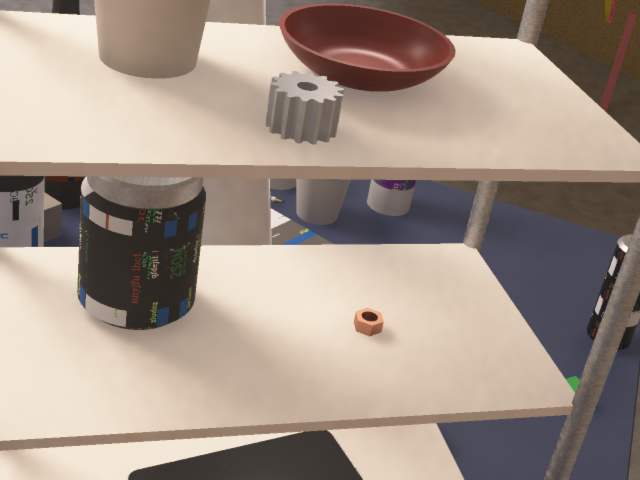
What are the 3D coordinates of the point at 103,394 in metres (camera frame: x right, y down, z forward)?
(-0.115, 0.082, 0.547)

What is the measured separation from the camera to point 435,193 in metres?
1.49

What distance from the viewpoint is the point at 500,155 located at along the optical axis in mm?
508

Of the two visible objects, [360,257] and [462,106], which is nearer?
[462,106]

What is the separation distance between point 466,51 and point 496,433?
1.776 ft

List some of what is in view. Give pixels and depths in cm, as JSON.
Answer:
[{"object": "gear", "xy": [304, 107], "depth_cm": 47.5}, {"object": "bowl", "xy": [365, 46], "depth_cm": 59.2}]

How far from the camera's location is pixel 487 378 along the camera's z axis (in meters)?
0.61

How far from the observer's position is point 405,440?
0.79m

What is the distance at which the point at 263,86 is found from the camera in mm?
535

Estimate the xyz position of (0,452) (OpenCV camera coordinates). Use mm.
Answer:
(-220, 146, 712)

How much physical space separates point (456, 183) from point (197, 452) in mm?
2854

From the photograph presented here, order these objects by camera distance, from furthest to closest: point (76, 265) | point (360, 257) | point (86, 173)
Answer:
1. point (360, 257)
2. point (76, 265)
3. point (86, 173)

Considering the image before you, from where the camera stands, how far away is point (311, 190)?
133.3cm

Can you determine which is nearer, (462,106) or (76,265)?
(462,106)

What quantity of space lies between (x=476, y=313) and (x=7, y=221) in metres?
0.57

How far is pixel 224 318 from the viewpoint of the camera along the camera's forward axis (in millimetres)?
621

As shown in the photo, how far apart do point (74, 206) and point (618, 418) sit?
0.70m

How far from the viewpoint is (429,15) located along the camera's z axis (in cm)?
501.1
